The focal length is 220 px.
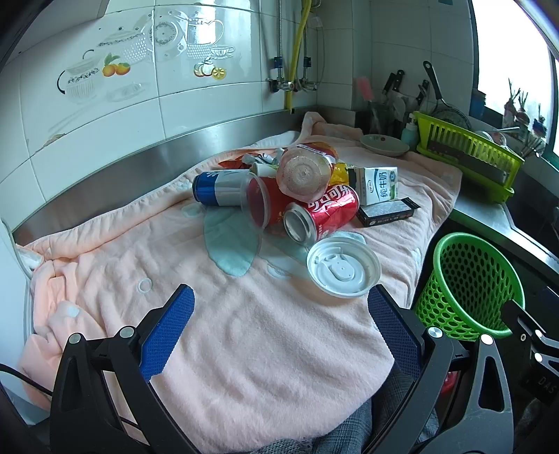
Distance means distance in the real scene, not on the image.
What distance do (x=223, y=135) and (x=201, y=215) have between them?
0.27 metres

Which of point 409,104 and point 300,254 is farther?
point 409,104

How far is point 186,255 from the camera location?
11.46 inches

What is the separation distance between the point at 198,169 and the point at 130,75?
0.29 meters

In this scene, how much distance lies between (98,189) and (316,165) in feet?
1.39

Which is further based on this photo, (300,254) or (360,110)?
(360,110)

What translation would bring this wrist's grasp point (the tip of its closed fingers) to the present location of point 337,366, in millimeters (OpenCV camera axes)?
(54, 98, 37)

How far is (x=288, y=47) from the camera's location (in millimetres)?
537

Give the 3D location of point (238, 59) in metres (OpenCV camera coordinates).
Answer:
(-0.119, -0.462, 0.456)

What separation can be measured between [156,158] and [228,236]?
271 mm

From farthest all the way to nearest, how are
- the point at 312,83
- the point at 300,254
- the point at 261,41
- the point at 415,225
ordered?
the point at 312,83 > the point at 261,41 > the point at 415,225 > the point at 300,254

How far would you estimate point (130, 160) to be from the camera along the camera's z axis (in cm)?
35.9

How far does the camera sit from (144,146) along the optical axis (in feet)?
1.28

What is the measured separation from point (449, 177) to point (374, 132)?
1.249 ft

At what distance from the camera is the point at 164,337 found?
0.07 metres

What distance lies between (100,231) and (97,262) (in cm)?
7.0

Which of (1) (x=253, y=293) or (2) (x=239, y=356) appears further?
(1) (x=253, y=293)

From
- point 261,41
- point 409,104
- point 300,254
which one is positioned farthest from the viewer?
point 409,104

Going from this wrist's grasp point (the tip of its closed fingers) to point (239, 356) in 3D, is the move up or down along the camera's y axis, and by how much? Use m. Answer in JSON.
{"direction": "down", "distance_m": 0.092}

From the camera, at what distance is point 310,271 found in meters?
0.25

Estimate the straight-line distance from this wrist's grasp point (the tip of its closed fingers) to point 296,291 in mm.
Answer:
122

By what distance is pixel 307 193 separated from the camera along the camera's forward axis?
25.9 cm

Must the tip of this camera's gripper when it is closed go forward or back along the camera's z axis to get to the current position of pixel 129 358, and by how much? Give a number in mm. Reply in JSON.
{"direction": "back", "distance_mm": 82}

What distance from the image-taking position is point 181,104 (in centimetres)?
41.4

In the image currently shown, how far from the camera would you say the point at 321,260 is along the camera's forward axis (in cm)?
27.9

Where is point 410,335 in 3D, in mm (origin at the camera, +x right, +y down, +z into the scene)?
(50, 42, 64)

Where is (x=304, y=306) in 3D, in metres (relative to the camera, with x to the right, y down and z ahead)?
(0.026, 0.089, 0.226)
